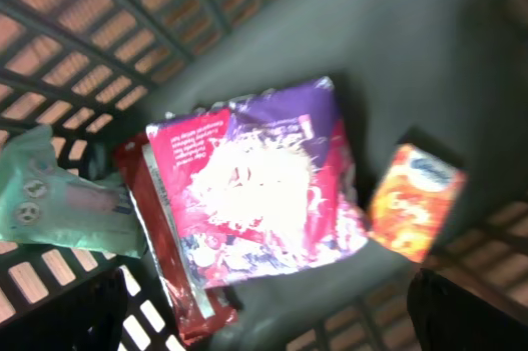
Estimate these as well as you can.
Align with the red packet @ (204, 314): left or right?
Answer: Left.
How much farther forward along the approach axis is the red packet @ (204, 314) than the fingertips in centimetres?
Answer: Roughly 11.5 cm.
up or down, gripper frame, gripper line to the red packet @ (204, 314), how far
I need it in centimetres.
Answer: Down: 14.9 cm.
